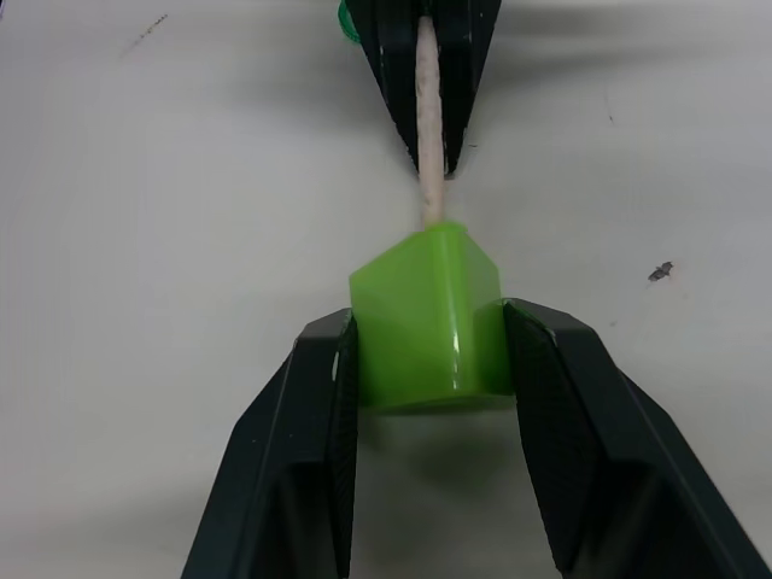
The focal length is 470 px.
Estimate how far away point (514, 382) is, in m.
0.086
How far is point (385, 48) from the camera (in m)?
0.105
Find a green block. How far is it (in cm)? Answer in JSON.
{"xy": [427, 306], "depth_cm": 8.1}
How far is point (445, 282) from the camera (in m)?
0.081
